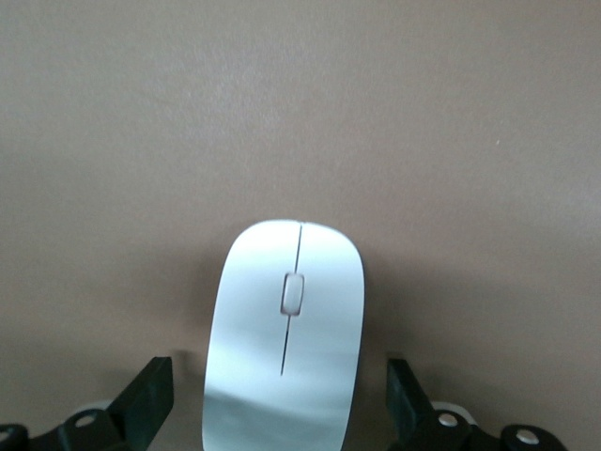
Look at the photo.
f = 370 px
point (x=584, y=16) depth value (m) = 0.152
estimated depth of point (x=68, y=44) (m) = 0.149
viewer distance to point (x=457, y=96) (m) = 0.153
